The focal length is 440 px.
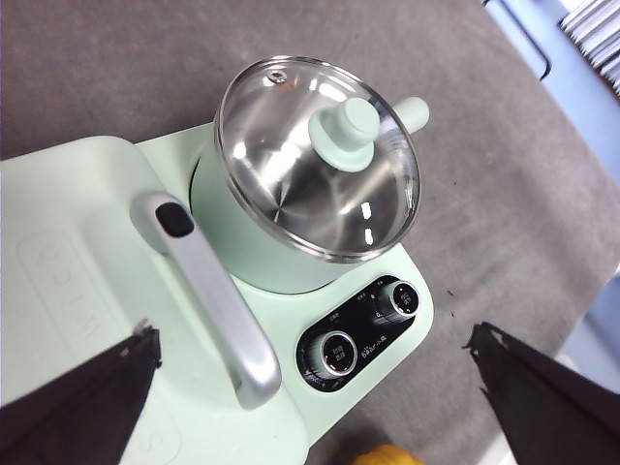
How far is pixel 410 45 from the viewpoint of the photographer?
0.659 metres

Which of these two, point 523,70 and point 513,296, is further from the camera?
point 523,70

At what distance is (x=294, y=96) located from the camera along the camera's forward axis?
30.5 cm

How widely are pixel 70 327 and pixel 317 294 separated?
17.9 cm

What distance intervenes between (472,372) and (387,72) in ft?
1.318

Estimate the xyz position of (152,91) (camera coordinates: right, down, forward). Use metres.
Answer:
(-0.159, -0.136, 0.426)

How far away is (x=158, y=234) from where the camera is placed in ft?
0.826

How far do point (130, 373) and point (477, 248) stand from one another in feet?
1.667

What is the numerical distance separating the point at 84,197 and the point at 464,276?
41.1cm

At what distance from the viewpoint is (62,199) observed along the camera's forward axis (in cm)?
26.9

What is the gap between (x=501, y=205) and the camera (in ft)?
1.992

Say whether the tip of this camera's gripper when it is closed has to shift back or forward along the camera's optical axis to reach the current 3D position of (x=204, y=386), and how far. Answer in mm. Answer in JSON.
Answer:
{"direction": "forward", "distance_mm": 141}

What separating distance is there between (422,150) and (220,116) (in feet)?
1.189

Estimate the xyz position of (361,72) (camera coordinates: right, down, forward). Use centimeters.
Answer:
(5.9, -21.3, 58.5)

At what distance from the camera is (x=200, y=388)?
0.263 m

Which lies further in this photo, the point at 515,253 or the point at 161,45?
the point at 515,253

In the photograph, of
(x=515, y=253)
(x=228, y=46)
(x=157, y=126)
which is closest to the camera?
(x=157, y=126)

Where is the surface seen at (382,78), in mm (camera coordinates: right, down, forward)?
(88, -209, 598)

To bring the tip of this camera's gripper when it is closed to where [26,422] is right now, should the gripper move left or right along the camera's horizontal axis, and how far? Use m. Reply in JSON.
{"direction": "left", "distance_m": 0.052}

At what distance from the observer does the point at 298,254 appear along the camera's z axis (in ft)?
0.904

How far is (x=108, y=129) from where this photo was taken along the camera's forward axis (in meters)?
0.391

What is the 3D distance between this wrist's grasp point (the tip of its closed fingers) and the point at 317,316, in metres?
0.233

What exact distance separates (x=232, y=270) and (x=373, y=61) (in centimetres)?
40.5

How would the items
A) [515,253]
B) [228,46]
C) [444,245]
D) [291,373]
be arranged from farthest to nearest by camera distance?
[515,253] > [444,245] > [228,46] > [291,373]

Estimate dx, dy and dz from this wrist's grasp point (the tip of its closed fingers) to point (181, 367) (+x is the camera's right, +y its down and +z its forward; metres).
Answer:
(-0.082, 0.050, 0.139)

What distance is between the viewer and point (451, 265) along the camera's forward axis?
520mm

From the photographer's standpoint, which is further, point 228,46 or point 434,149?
point 434,149
